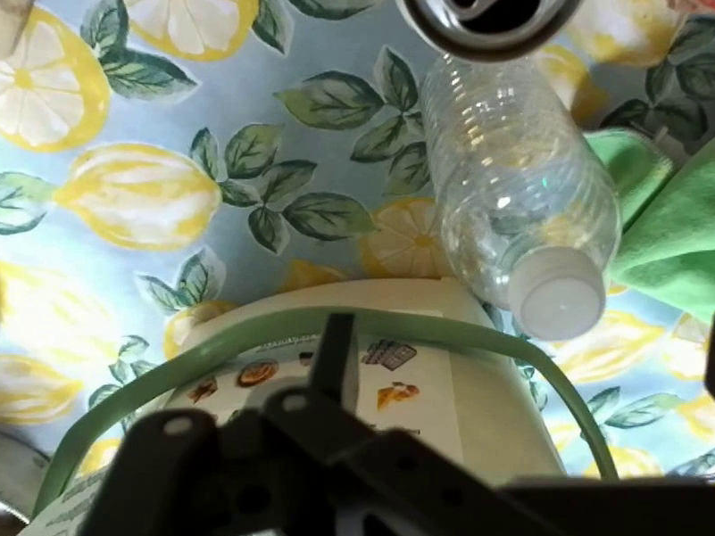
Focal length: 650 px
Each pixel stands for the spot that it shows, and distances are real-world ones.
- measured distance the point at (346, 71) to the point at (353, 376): 23.3 cm
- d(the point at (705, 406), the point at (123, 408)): 40.4 cm
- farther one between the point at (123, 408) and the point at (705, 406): The point at (705, 406)
